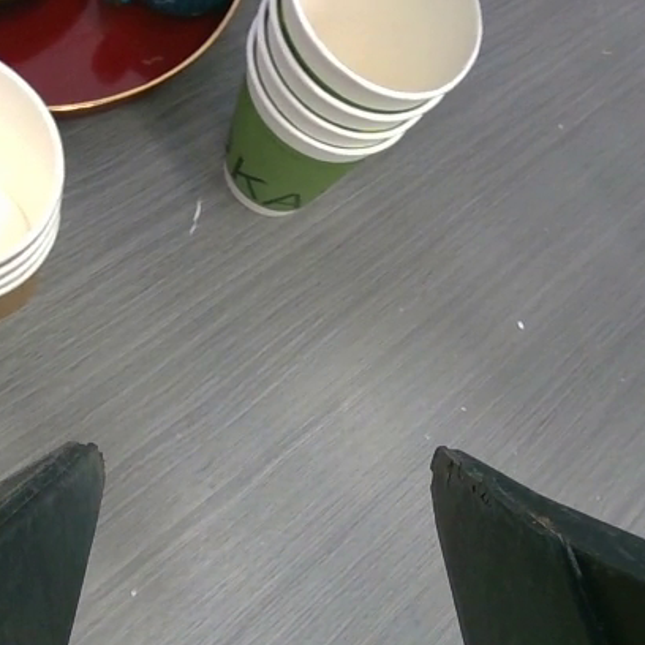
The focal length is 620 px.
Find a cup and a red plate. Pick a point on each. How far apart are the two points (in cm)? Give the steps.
Cup: at (388, 56), depth ≈ 27.8 cm
Red plate: at (89, 52), depth ≈ 36.9 cm
Offset in the image plane ≈ 17.0 cm
Depth offset = 36.9 - 27.8 = 9.1 cm
Straight-line distance = sqrt(offset in the image plane^2 + depth offset^2) = sqrt(17.0^2 + 9.1^2) = 19.3 cm
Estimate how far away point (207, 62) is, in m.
0.398
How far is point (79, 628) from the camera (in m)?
0.322
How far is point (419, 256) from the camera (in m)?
0.426
